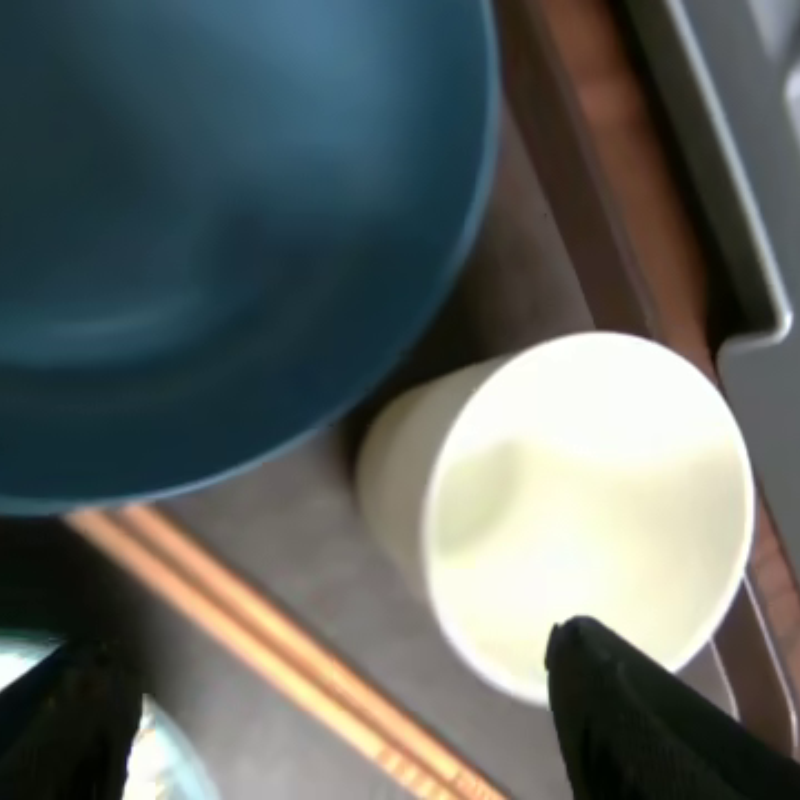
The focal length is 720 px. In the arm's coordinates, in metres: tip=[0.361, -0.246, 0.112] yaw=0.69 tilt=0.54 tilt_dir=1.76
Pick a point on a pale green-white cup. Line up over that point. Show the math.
Pale green-white cup: pixel (581, 501)
Spot straight below the gripper: (220, 522)
Offset right in the picture ≈ 0.089 m
Offset up in the picture ≈ 0.010 m
Picture right, in the arm's axes = (cos(yaw), sin(yaw)) = (cos(0.69), sin(0.69)) = (0.771, 0.637)
Picture up, in the arm's axes = (-sin(yaw), cos(yaw)) = (-0.637, 0.771)
Move = offset right × picture right + offset up × picture up = 0.089 × (0.771, 0.637) + 0.010 × (-0.637, 0.771) = (0.062, 0.064) m
Target = tip + move = (0.361, -0.246) + (0.062, 0.064) = (0.423, -0.182) m
Distance to move = √(0.062² + 0.064²) = 0.089 m
Already lined up (within 0.02 m)? 0.089 ≥ 0.02, so no
